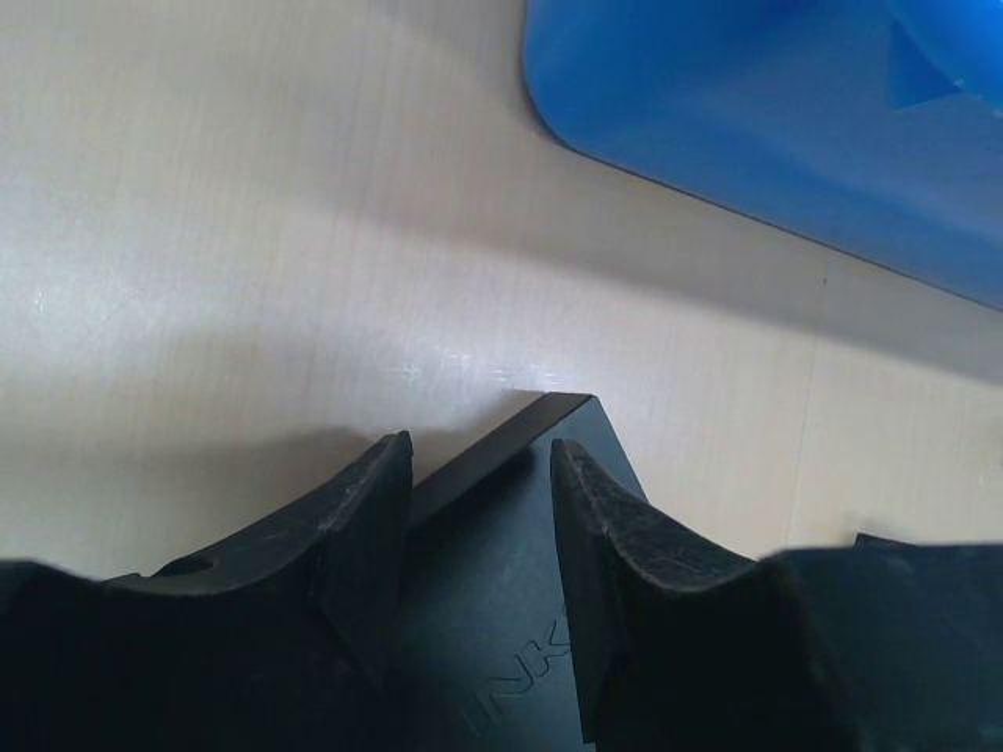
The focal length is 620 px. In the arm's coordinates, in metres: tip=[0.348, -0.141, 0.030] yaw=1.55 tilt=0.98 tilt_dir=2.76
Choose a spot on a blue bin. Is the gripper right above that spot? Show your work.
Blue bin: pixel (837, 121)
Spot straight below the gripper: (445, 444)
Error right in the image ≈ 0.059 m
Error up in the image ≈ 0.071 m
Image right, in the arm's axes = (cos(yaw), sin(yaw)) = (cos(1.55), sin(1.55)) = (0.021, 1.000)
Image up, in the arm's axes = (-sin(yaw), cos(yaw)) = (-1.000, 0.021)
Move = error right × image right + error up × image up = 0.059 × (0.021, 1.000) + 0.071 × (-1.000, 0.021) = (-0.070, 0.060) m
Goal = tip + move = (0.348, -0.141) + (-0.070, 0.060) = (0.278, -0.081) m
Distance to move = √((-0.070)² + 0.060²) = 0.092 m
Lined up (within 0.02 m)? 0.092 ≥ 0.02, so no
